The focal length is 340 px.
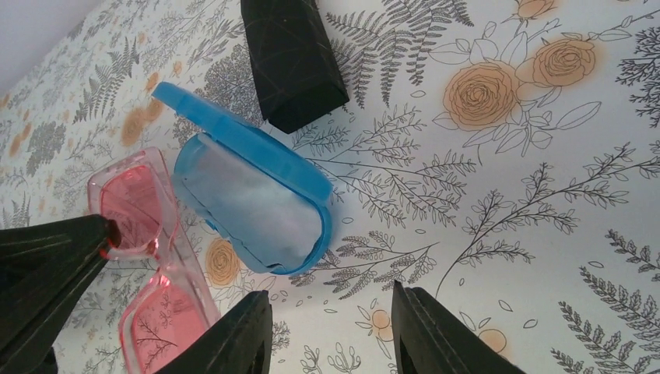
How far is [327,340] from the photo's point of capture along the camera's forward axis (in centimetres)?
20.3

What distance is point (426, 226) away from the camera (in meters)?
0.187

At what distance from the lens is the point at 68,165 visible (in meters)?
0.441

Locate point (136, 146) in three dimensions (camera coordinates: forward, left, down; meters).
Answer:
(0.363, 0.213, -0.047)

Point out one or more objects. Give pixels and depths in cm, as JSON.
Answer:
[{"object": "light cloth", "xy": [252, 206], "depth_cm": 25.3}, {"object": "case", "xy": [234, 132], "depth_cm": 17.2}, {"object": "sunglasses", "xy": [141, 214], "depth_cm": 17.7}]

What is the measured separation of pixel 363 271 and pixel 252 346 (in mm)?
129

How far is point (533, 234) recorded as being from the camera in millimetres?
160

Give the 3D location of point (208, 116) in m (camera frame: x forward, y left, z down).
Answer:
(0.183, 0.067, -0.040)

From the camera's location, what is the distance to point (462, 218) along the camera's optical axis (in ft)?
0.585

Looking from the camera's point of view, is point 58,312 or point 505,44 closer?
point 58,312

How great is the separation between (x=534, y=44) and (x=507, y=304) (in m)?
0.137

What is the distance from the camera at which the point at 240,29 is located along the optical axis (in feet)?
1.025

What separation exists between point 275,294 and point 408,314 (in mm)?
161

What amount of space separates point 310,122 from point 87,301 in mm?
312

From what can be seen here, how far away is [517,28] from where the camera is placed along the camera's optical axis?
18.4 cm

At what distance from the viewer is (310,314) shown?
21.3 cm

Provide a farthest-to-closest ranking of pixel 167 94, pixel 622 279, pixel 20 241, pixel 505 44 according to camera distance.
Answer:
pixel 167 94, pixel 505 44, pixel 20 241, pixel 622 279

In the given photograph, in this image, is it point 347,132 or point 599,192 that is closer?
point 599,192
